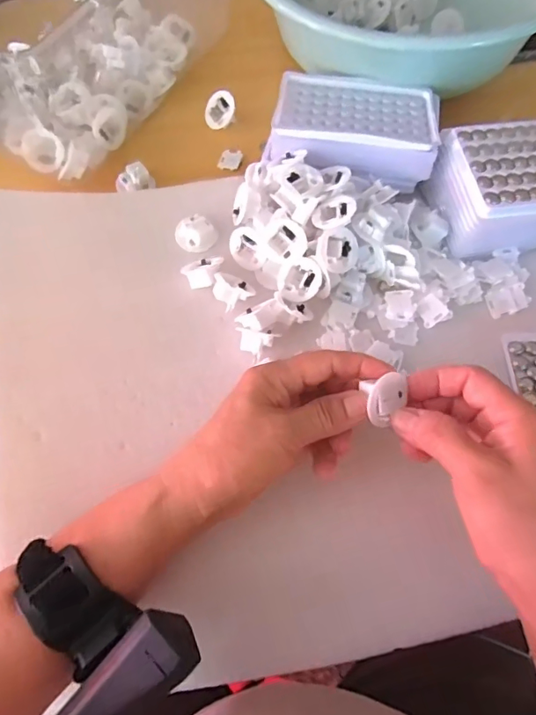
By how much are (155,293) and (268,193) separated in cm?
12.0

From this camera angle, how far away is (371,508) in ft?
1.06

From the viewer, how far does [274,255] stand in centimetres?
36.9

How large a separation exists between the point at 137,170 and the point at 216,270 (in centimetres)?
13.0

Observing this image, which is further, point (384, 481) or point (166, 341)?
point (166, 341)

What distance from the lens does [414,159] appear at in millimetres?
388

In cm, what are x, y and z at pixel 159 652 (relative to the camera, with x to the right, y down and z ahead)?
(-5.1, 14.0, 23.1)

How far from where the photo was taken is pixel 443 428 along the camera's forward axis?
26.0 centimetres

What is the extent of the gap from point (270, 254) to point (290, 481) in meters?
0.17

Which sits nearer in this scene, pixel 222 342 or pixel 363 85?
pixel 222 342

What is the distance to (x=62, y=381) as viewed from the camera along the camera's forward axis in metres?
0.33

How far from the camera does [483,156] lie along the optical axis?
1.234 ft

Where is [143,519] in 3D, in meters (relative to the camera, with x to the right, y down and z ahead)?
(-0.064, 0.083, 0.251)

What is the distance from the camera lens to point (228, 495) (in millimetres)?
260

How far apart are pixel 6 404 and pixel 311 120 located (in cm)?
31.2

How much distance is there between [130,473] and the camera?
1.034ft

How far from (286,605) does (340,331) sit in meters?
0.19

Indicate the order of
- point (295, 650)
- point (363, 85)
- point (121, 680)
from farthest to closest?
point (363, 85) > point (295, 650) > point (121, 680)

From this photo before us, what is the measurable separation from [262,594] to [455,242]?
0.978 feet

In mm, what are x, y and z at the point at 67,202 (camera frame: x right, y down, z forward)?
(-158, -122, 387)

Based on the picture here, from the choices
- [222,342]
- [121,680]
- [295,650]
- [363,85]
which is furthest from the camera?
[363,85]

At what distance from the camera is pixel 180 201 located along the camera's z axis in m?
0.41

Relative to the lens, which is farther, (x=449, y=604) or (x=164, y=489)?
(x=449, y=604)
